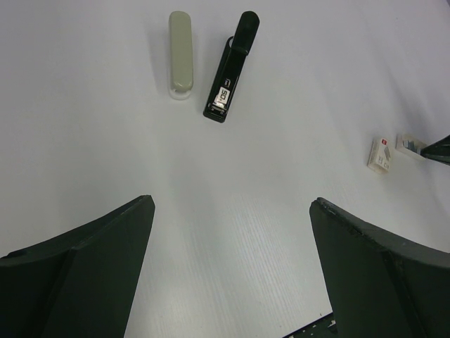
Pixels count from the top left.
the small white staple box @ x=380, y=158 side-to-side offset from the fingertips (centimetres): right by 23.8
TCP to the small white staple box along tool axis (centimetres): 21.3
